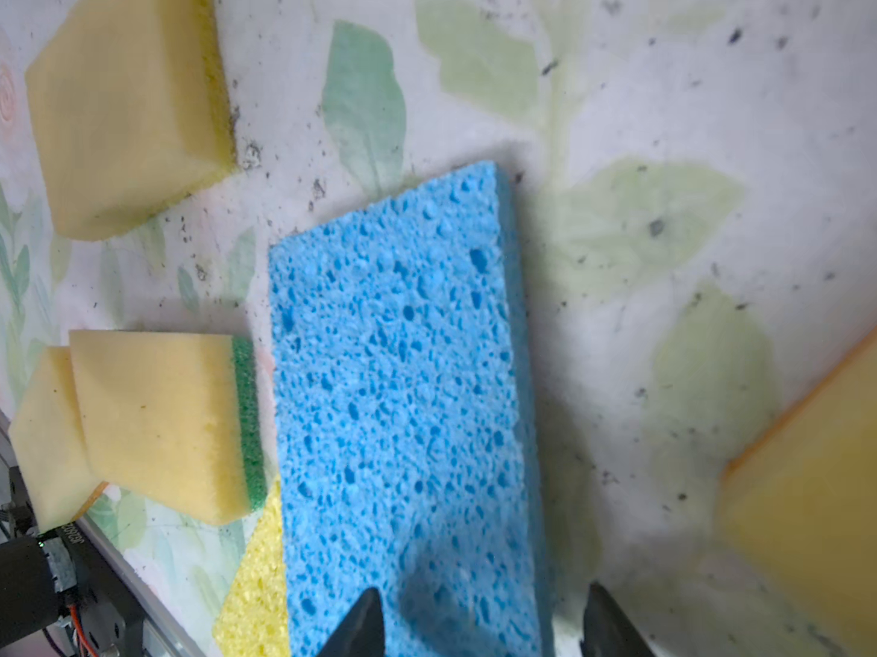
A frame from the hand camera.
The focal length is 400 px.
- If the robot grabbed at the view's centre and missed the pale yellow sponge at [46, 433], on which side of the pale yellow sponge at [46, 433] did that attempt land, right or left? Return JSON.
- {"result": "right"}
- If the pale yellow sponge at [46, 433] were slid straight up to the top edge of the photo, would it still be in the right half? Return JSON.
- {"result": "no"}
